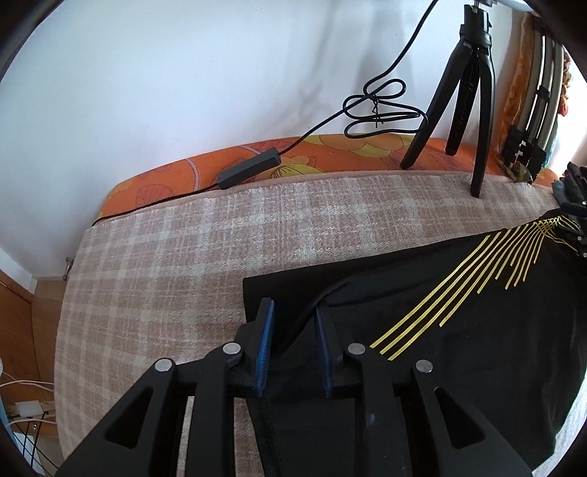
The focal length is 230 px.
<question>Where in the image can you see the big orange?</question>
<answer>No big orange visible</answer>
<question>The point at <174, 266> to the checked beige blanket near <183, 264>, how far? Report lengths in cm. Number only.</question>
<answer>1.1</answer>
